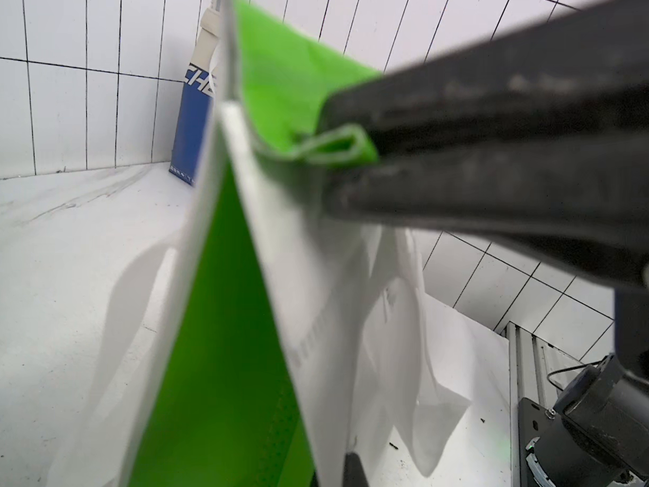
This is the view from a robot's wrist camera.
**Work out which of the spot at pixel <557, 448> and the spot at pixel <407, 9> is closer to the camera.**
The spot at pixel <557, 448>

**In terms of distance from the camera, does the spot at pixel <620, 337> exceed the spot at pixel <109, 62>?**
No

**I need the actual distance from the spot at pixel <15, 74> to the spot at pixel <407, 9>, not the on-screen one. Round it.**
0.56 meters

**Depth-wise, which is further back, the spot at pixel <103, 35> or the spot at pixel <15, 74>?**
The spot at pixel <103, 35>

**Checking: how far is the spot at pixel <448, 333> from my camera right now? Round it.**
0.53 meters

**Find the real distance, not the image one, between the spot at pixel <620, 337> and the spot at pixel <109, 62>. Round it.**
0.71 meters

